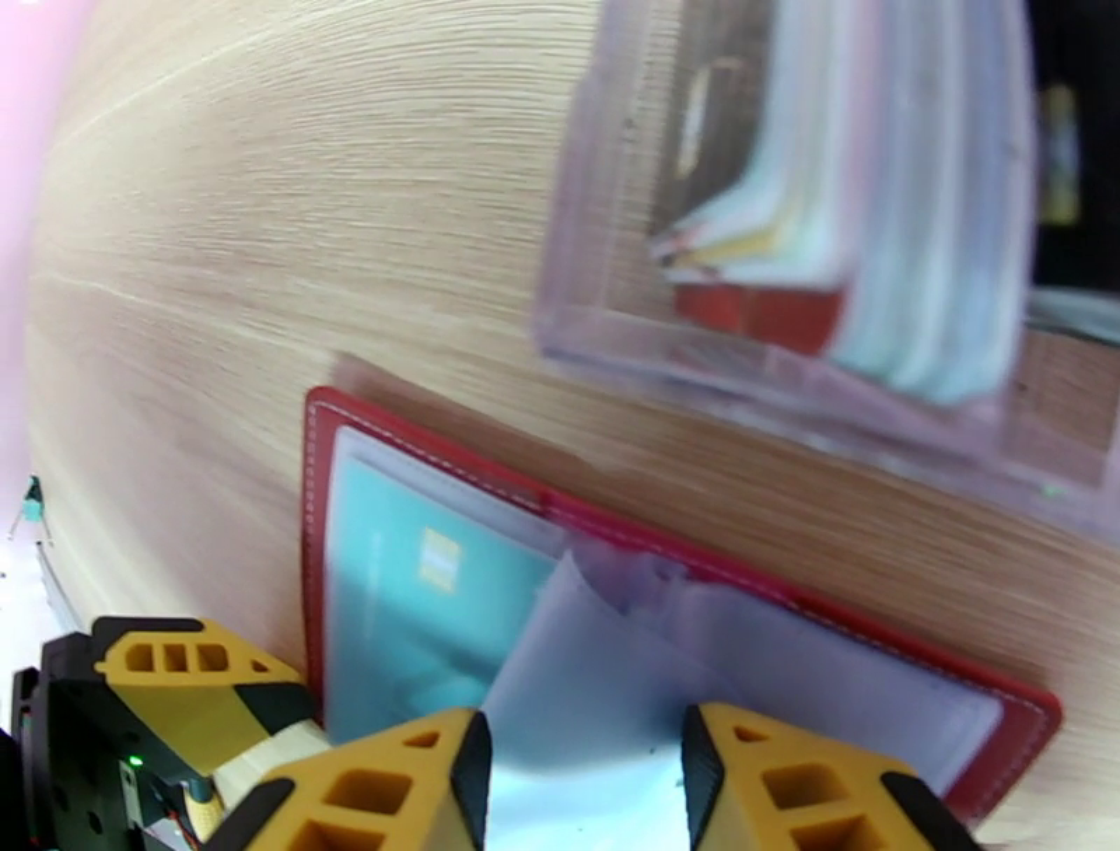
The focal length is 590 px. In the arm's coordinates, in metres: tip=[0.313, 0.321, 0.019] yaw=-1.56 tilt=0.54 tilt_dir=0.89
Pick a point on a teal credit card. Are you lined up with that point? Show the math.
Teal credit card: at (429, 589)
Where the gripper would land: (602, 719)
Gap right in the picture ≈ -0.038 m
Gap up in the picture ≈ 0.017 m
Picture right, in the arm's axes = (cos(yaw), sin(yaw)) = (cos(-1.56), sin(-1.56)) = (0.011, -1.000)
Picture up, in the arm's axes = (-sin(yaw), cos(yaw)) = (1.000, 0.011)
Move = gap right · picture right + gap up · picture up = -0.038 · (0.011, -1.000) + 0.017 · (1.000, 0.011) = (0.017, 0.038) m
New position = tip + move = (0.313, 0.321) + (0.017, 0.038) = (0.330, 0.359) m
Distance to move = √(0.017² + 0.038²) = 0.042 m
Lined up (within 0.02 m)? 0.042 ≥ 0.02, so no
